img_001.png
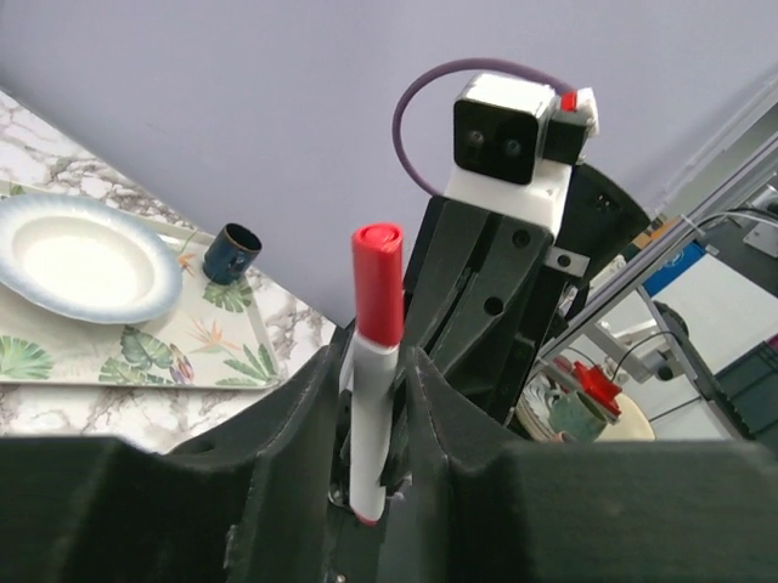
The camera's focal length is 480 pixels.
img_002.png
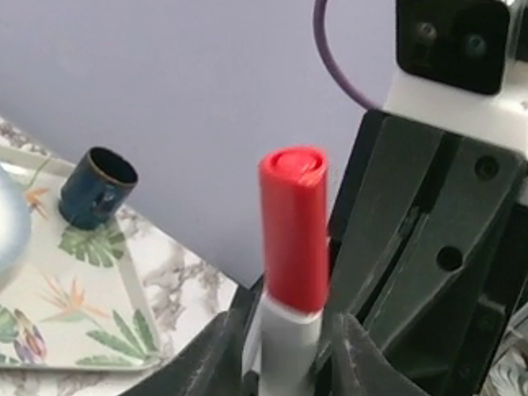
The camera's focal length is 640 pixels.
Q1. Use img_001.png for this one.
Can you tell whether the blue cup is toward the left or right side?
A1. left

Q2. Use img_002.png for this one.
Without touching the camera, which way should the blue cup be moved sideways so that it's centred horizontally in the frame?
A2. right

